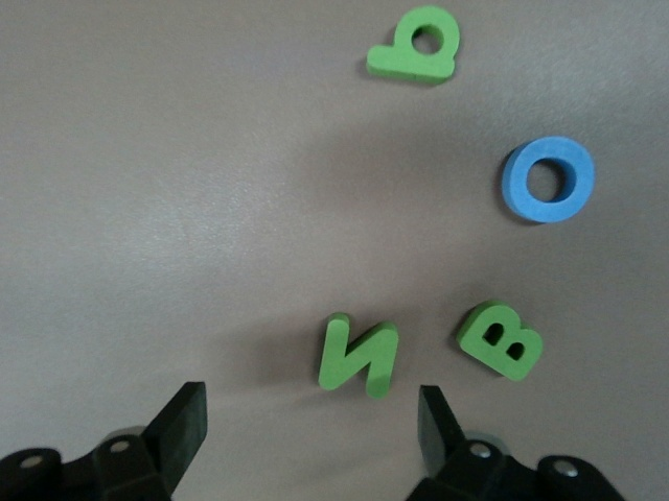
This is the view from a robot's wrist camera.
pixel x=548, y=20 depth estimate	153 millimeters.
pixel x=259, y=301 depth estimate	174 millimeters.
pixel x=95, y=375 depth estimate	182 millimeters.
pixel x=618, y=145 depth estimate	159 millimeters.
pixel x=437, y=21 depth estimate	147 millimeters.
pixel x=625, y=468 depth estimate	180 millimeters.
pixel x=214, y=212 camera distance	168 millimeters.
